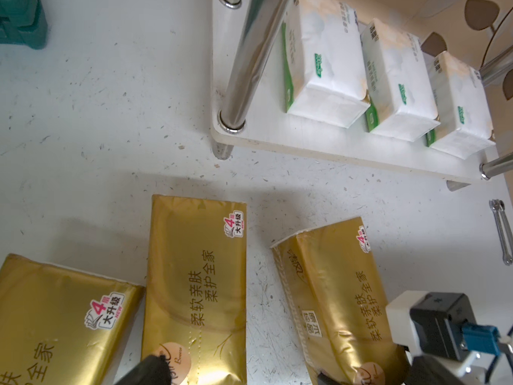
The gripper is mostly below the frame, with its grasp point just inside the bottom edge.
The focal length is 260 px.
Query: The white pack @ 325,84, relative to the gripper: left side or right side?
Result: right
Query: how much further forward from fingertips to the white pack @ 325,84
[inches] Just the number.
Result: 9.3
